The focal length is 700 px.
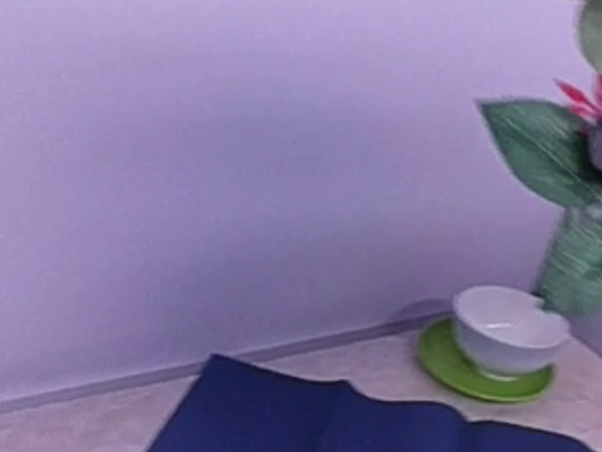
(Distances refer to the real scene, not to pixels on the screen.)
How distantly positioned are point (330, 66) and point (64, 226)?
271mm

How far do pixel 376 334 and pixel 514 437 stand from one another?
20.1cm

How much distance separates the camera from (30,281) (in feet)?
1.878

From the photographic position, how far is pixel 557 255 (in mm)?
222

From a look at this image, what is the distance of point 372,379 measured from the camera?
0.680 metres

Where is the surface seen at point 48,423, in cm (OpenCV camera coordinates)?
(-22.5, 16.4, 56.7)

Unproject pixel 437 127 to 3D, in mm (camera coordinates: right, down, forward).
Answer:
(139, -104, 711)

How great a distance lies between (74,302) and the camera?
0.600 m

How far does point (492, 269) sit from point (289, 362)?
302 mm

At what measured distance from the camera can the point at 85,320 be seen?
24.12 inches

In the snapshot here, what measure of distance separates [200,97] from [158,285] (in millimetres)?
175

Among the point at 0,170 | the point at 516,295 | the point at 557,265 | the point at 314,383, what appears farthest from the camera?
the point at 516,295

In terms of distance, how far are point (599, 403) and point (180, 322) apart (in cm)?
44.3

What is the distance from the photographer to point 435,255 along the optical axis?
78.5 centimetres

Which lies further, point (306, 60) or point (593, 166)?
point (306, 60)

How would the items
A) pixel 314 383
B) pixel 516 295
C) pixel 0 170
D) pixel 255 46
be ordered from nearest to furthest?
pixel 0 170, pixel 255 46, pixel 314 383, pixel 516 295

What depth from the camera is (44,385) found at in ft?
2.018

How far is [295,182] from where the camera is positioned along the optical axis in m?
0.659

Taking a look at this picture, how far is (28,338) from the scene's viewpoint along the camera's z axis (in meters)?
0.591

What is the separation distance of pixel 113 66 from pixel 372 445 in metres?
0.382

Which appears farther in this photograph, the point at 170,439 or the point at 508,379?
the point at 508,379

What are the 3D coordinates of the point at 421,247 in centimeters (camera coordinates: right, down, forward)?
(13.4, 2.4, 77.0)

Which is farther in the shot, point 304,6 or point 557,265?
point 304,6
